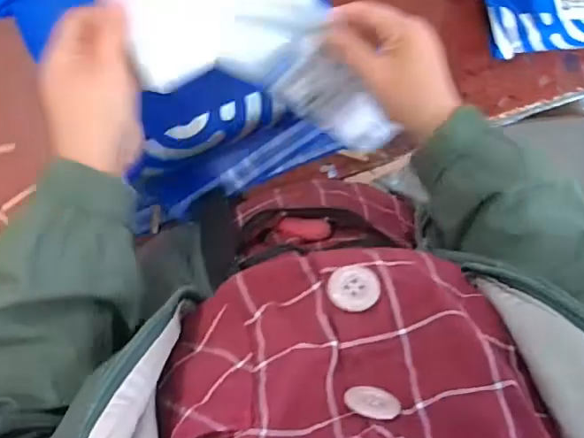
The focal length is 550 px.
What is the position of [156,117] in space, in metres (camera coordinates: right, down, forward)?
(-0.108, -0.085, 0.433)

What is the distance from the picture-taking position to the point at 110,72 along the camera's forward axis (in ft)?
1.056

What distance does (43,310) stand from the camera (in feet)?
0.974

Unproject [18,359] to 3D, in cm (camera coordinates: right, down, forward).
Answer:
(-16.1, 8.1, 28.4)

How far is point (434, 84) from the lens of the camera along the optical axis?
0.370 m

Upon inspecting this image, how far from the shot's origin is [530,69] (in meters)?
0.543

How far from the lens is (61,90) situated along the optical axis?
31.7 cm

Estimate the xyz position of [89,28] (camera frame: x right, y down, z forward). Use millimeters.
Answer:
(-125, -128, 320)

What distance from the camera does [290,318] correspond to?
0.257 m

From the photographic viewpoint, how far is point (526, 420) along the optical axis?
191 mm

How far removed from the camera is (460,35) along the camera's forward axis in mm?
533

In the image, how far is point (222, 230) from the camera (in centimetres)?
42.4
